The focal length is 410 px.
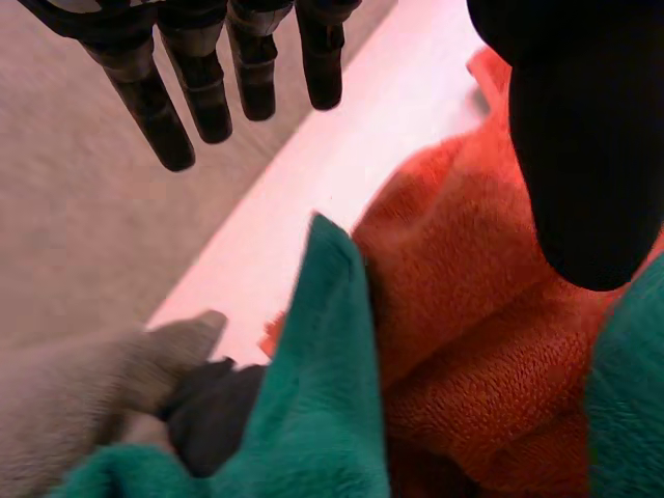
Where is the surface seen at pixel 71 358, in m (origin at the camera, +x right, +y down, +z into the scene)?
(-0.149, 0.061, 0.230)

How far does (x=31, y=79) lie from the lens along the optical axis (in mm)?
461

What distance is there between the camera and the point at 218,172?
591mm

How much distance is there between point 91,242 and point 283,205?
10.14 inches

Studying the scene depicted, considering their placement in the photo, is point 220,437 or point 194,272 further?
point 194,272

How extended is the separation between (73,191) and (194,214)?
149 mm

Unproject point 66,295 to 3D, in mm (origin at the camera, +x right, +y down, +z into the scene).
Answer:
(-336, 54, 510)

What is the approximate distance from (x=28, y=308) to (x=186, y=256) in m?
0.20

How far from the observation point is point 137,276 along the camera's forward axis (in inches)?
21.71

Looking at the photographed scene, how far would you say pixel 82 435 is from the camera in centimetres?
20.1

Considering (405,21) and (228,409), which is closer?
(228,409)

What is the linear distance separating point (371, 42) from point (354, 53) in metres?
0.04

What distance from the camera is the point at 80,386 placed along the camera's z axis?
0.706 feet

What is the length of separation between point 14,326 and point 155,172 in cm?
25.1

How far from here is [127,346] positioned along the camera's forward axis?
25.7cm

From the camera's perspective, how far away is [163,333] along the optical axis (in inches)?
14.38

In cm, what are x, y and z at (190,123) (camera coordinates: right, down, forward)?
(-19.7, -17.7, 55.9)

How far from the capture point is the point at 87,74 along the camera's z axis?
488mm

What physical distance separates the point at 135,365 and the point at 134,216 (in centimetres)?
33.4

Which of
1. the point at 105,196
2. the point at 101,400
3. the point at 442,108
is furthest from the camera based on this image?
the point at 105,196

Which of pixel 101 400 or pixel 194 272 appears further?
pixel 194 272

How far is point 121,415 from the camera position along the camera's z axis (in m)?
0.24

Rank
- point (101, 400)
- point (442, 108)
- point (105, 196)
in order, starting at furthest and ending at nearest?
point (105, 196) → point (442, 108) → point (101, 400)
